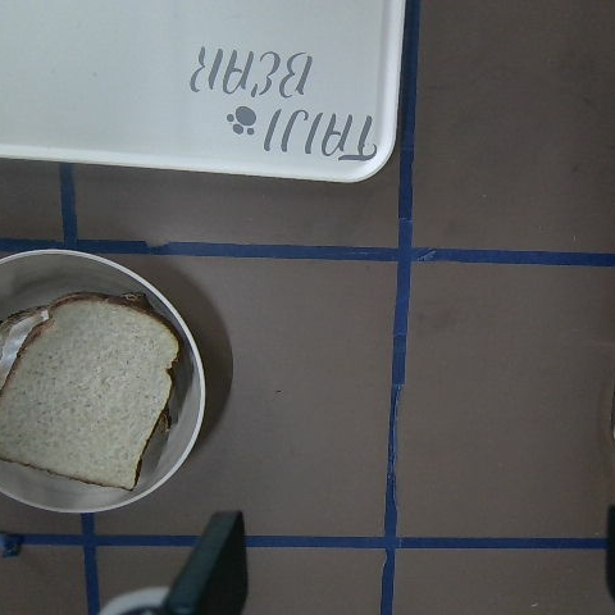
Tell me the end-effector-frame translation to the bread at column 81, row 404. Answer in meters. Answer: left by 0.230 meters, down by 0.044 meters, forward by 0.272 meters
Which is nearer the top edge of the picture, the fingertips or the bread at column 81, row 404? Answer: the bread at column 81, row 404
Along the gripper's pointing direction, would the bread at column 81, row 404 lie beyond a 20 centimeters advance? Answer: yes
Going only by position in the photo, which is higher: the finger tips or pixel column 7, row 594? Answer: the finger tips
